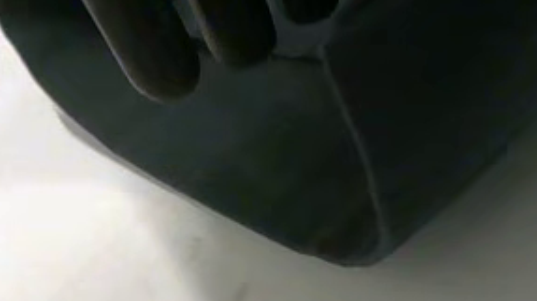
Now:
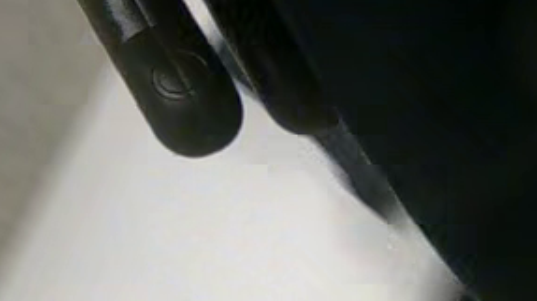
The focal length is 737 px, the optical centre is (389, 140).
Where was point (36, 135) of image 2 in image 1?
out of view
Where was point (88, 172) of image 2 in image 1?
out of view
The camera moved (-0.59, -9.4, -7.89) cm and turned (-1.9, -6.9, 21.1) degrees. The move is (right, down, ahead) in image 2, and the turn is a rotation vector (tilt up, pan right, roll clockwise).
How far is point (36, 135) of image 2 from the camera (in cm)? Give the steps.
In image 1: out of view, so can't triangulate
Depth by eye ≈ 71.7 cm
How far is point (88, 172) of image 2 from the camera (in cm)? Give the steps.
In image 1: out of view, so can't triangulate
Depth by eye ≈ 66.1 cm
